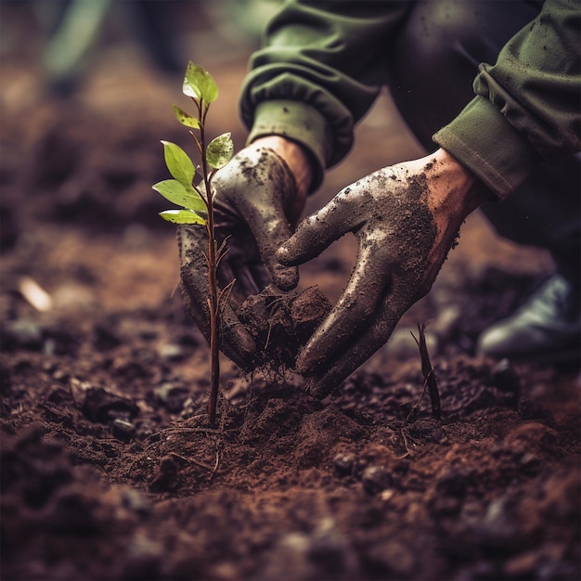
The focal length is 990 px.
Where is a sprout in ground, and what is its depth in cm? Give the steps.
Pixel: (198, 193)
Endpoints: (189, 62), (214, 421)
Apparent size = √((214 - 189)² + (421 - 62)²) = 360 px
Physical size ≈ 25.2 cm
Depth = focal length · physical size / apparent size = 990 · 25.2 / 360 = 69.3 cm
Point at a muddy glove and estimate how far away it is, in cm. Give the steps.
Pixel: (385, 257)
Endpoints: (307, 389), (443, 151)
Apparent size = √((443 - 307)² + (389 - 151)²) = 274 px
Physical size ≈ 19.7 cm
Depth = focal length · physical size / apparent size = 990 · 19.7 / 274 = 71.2 cm
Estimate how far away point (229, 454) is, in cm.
70.6
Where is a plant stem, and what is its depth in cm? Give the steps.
Pixel: (211, 284)
Endpoints: (202, 106), (213, 423)
Apparent size = √((213 - 202)² + (423 - 106)²) = 317 px
Physical size ≈ 22.8 cm
Depth = focal length · physical size / apparent size = 990 · 22.8 / 317 = 71.2 cm
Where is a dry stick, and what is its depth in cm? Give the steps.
Pixel: (429, 372)
Endpoints: (418, 323), (439, 419)
Apparent size = √((439 - 418)² + (419 - 323)²) = 98 px
Physical size ≈ 7.6 cm
Depth = focal length · physical size / apparent size = 990 · 7.6 / 98 = 76.8 cm
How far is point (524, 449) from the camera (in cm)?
66.0
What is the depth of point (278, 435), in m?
0.72
